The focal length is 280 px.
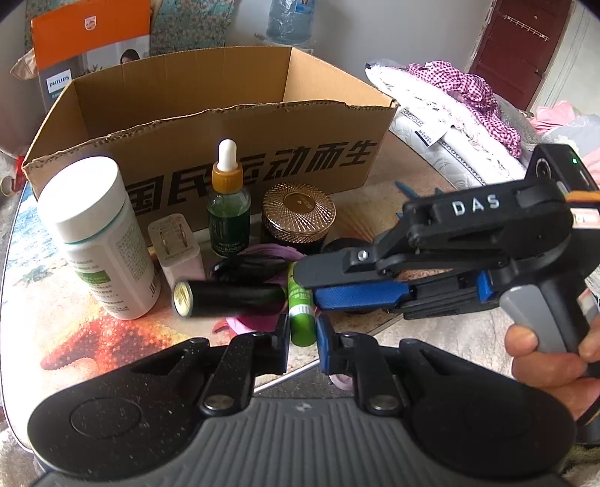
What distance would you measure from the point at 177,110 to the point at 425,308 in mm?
382

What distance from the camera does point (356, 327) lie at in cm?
21.1

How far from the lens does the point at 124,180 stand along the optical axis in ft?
0.51

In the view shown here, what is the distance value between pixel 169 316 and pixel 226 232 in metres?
0.08

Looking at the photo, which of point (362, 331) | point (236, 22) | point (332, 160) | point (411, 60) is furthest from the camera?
point (411, 60)

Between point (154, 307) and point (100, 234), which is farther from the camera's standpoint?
point (154, 307)

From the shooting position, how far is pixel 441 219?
3.74 inches

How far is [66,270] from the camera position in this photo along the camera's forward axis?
188mm

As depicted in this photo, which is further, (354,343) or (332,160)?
(332,160)

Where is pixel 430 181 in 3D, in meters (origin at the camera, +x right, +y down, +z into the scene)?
(0.189, -0.110, 0.371)

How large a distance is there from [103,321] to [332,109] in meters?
0.25

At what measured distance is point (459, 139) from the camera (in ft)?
1.53

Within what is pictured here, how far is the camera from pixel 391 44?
1674 millimetres

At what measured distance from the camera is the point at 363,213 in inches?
11.58

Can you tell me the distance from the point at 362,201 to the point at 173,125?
218mm

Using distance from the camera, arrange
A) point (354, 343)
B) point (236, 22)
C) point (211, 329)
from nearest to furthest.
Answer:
point (354, 343)
point (211, 329)
point (236, 22)

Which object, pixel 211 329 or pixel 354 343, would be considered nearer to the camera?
pixel 354 343

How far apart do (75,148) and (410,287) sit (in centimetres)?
23.8

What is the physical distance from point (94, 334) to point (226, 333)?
0.354 feet

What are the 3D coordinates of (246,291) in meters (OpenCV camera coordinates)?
(-0.035, 0.022, 0.171)

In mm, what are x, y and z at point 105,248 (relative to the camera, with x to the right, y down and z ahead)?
(-103, -4, 121)

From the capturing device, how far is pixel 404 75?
0.54 meters

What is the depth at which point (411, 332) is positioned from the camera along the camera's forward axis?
0.22m
